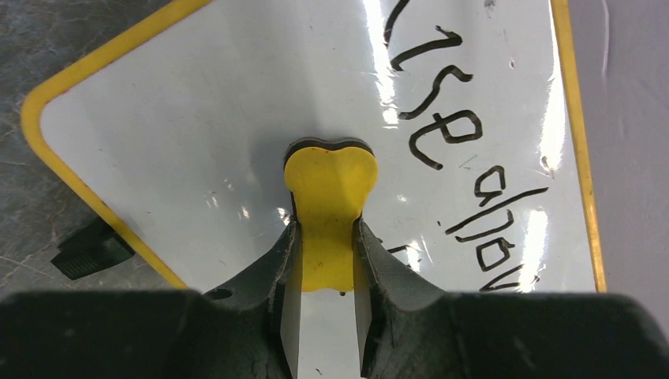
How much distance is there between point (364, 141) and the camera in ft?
0.454

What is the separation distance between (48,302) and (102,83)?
0.365ft

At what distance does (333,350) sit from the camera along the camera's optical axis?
0.685 ft

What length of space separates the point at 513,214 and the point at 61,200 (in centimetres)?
21.7

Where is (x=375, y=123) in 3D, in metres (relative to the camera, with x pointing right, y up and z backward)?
(0.017, 0.027, -0.137)

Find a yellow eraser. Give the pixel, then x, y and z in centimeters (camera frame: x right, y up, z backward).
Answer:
[330, 181], at (-0.1, 0.4, -13.2)

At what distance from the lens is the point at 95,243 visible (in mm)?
144

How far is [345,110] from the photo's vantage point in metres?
0.132

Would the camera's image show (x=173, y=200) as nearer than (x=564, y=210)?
Yes

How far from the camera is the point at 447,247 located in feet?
0.575

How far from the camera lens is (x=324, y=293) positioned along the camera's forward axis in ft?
0.596

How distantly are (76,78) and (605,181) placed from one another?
11.67 inches

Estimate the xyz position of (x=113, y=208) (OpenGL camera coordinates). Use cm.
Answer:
(-9.3, -0.8, -14.3)

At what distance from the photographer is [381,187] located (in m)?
0.151

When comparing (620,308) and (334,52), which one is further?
(334,52)

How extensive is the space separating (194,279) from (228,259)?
2.2 cm

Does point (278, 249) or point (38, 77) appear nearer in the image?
point (278, 249)

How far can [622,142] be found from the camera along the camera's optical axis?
0.213 m

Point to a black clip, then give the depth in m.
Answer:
[91, 253], 0.144 m
